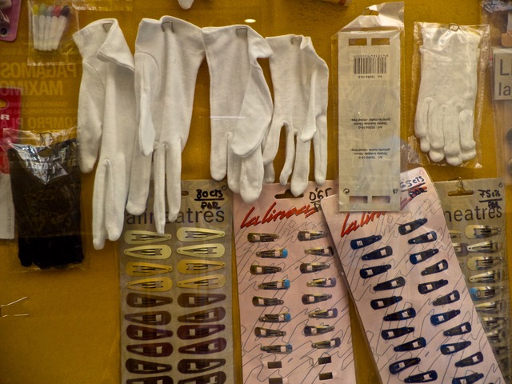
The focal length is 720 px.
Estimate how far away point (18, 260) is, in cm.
76.0
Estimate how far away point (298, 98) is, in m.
0.768
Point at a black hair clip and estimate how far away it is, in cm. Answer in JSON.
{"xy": [199, 365], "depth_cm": 76.7}
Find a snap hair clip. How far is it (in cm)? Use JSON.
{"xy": [199, 299], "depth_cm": 76.9}
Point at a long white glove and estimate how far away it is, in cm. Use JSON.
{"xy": [106, 122], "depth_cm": 74.2}
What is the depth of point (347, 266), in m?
0.770
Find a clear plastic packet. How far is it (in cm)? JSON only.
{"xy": [447, 94], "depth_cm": 77.5}
